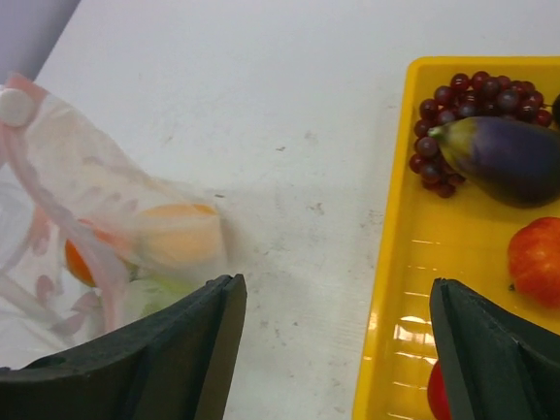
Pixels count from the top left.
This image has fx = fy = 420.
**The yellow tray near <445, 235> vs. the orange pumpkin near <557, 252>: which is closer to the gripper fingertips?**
the orange pumpkin

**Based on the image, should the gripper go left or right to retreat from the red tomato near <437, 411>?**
left

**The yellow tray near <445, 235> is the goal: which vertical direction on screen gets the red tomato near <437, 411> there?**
up

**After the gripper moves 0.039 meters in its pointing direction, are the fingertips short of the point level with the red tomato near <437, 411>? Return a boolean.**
false

